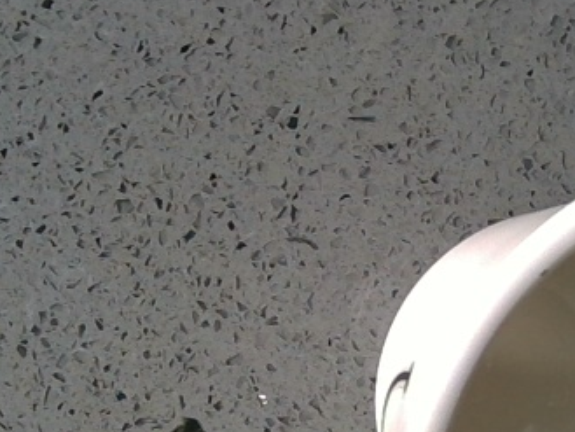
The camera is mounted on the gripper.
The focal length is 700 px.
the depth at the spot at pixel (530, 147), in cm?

It's roughly 16.0 centimeters from the lens.

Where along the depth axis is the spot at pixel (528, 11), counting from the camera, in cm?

16.2 centimeters, roughly.

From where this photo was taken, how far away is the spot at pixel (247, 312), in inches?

The spot at pixel (247, 312) sits about 6.3 inches away.

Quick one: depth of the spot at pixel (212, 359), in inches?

The depth is 6.3 inches.

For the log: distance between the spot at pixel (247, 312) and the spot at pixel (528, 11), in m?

0.095 meters

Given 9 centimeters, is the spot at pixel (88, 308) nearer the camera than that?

No

